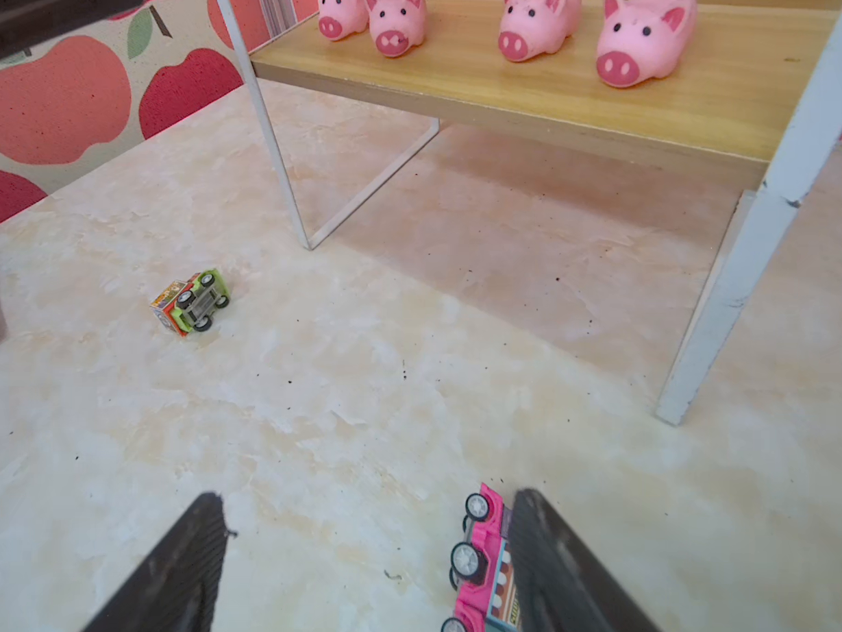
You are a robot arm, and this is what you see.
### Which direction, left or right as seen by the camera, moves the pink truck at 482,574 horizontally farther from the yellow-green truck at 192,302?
right

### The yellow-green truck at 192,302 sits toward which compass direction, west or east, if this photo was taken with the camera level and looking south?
east

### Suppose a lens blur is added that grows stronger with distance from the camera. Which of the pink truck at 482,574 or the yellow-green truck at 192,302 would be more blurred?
the yellow-green truck

